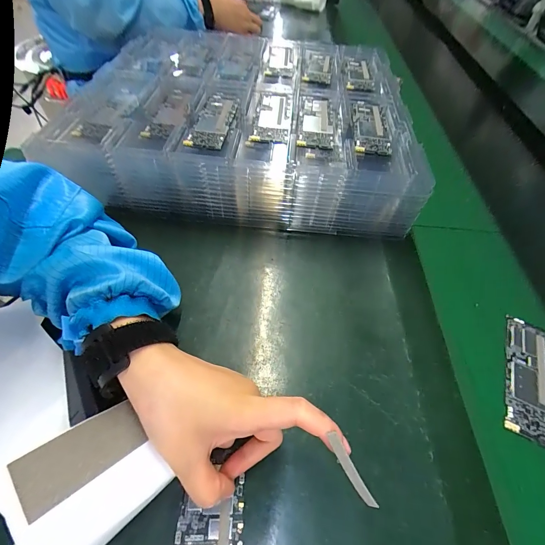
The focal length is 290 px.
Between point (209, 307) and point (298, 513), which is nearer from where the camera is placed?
point (298, 513)

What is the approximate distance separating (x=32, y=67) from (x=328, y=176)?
1.524 m

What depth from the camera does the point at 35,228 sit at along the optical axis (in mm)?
257

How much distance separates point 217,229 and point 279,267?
0.328 feet

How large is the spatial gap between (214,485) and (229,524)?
0.129 ft

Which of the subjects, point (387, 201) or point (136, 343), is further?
point (387, 201)

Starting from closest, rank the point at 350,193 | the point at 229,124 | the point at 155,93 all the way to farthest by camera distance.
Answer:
the point at 350,193 < the point at 229,124 < the point at 155,93

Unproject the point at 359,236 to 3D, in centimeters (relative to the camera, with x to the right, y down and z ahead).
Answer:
(10.8, -4.5, 36.4)

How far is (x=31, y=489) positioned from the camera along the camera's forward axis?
0.532 ft

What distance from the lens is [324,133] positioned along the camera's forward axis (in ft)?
1.232

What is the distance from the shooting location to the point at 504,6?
1086 millimetres

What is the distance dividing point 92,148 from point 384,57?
482 mm

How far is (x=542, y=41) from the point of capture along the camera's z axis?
0.963 m

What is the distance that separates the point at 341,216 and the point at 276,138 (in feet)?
0.420

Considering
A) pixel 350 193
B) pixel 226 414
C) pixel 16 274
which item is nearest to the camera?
pixel 226 414

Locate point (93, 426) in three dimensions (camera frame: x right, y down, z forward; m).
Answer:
(-0.118, 0.101, 0.194)

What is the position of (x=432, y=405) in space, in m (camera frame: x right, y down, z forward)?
(0.138, 0.115, 0.254)

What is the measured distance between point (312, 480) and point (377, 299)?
18.0 cm

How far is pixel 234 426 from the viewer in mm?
187

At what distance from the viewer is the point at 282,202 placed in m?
0.335

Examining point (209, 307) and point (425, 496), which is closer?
point (425, 496)

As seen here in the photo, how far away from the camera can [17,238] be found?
0.254 metres

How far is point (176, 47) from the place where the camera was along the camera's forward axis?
1.749 feet
